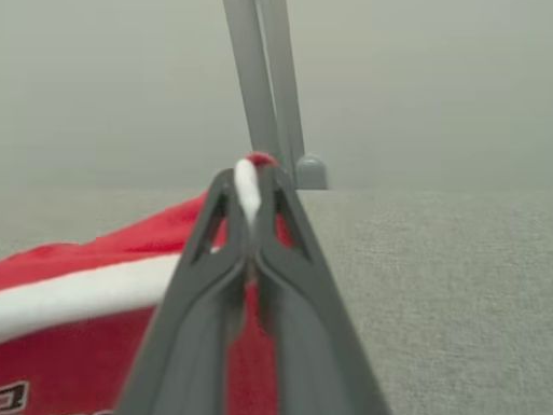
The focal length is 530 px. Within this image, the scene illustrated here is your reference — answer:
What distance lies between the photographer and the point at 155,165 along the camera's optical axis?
2.560 ft

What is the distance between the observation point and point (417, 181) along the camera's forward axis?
67.9 cm

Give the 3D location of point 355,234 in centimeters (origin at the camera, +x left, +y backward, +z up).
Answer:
(-5.1, -35.4, -1.7)

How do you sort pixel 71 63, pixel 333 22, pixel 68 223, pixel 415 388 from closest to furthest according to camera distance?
pixel 415 388 → pixel 68 223 → pixel 333 22 → pixel 71 63

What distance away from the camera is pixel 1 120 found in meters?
0.799

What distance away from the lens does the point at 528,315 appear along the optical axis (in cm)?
27.9

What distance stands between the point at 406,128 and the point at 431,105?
0.135 feet

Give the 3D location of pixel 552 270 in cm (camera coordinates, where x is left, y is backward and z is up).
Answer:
(-14.9, -30.4, -3.3)

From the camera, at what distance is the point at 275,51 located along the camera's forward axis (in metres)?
0.630

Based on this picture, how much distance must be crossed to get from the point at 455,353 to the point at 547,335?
0.145 ft

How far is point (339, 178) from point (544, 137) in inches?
9.50

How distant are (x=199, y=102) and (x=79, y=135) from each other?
0.701ft

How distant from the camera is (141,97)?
0.718m

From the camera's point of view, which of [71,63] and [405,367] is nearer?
[405,367]

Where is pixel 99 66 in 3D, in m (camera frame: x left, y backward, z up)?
(0.244, -0.704, 0.195)

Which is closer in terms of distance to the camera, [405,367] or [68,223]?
[405,367]

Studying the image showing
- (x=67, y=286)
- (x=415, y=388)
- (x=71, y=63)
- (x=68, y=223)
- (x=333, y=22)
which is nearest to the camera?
(x=67, y=286)

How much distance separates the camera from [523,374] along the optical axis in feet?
0.821

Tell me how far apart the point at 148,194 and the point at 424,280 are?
9.14 inches

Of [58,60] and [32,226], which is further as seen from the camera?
[58,60]

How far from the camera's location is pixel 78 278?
0.116 meters

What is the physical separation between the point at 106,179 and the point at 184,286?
0.784 metres

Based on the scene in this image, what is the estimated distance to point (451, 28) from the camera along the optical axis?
22.15 inches
